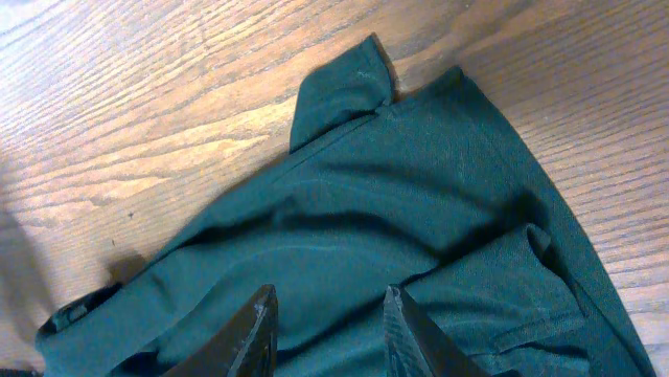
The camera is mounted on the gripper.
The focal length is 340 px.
(1) What is the direct line distance between the surface at (145, 30) and the surface at (429, 324), in meters? Digits only.
Solution: 0.322
(2) What distance is the surface at (179, 279) from the camera at, in meters? Digits only.
Solution: 0.276
(3) Need to know the nearer one: the surface at (429, 324) or the surface at (186, 257).
Solution: surface at (429, 324)
(4) Is the surface at (115, 220) farther from the camera than the surface at (222, 36), or is it the other way around?
Solution: surface at (115, 220)
(5) From the camera, how far is the surface at (82, 40), in meters? Digits only.
Solution: 0.314
(6) Straight-line distance, the surface at (186, 257) to the surface at (115, 220), in meters? Digits only.
Solution: 0.102
(7) Checking: how far is the surface at (145, 30) from my camera right now, in meters? Digits only.
Solution: 0.286
